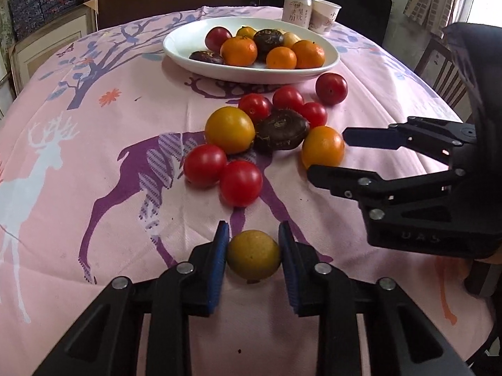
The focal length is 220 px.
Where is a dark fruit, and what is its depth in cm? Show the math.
Position in the image: (284, 129)
Edges: (256, 134), (309, 125)
Apparent span = √((309 - 256)² + (134 - 125)²) = 54 px
Physical span ≈ 4.3 cm
Distance from the camera = focal length × physical span / apparent span = 220 × 4.3 / 54 = 17.5 cm
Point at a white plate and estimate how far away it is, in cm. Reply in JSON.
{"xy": [184, 40], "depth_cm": 27.9}
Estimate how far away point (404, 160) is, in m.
0.191
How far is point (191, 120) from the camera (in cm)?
19.5
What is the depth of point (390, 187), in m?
0.101
